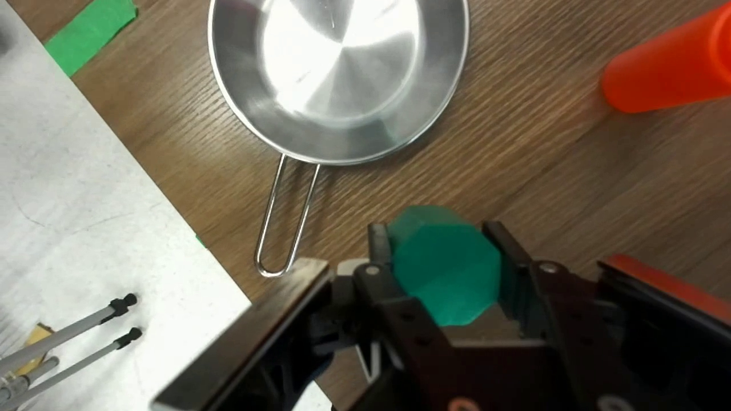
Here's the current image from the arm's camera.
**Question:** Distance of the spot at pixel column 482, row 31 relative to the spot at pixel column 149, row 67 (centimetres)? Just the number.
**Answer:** 19.7

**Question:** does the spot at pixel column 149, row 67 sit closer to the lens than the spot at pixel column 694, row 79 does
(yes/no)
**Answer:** No

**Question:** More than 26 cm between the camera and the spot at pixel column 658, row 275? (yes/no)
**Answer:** No

